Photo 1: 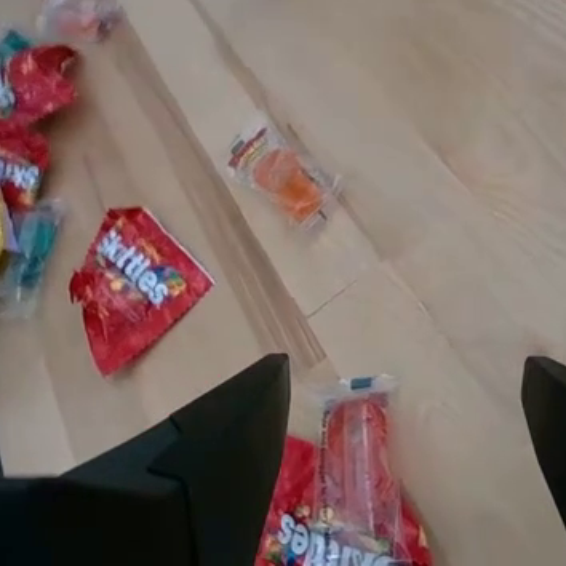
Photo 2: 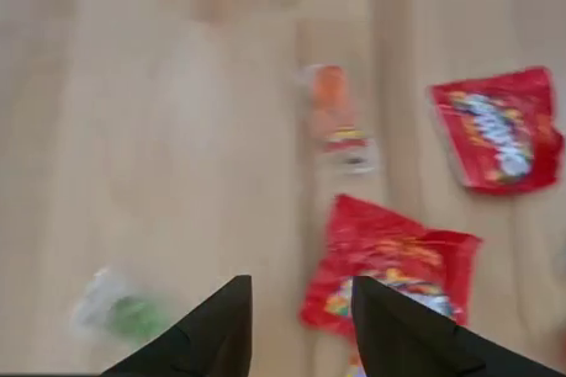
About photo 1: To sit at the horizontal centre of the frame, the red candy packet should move right.
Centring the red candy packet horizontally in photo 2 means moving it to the left.
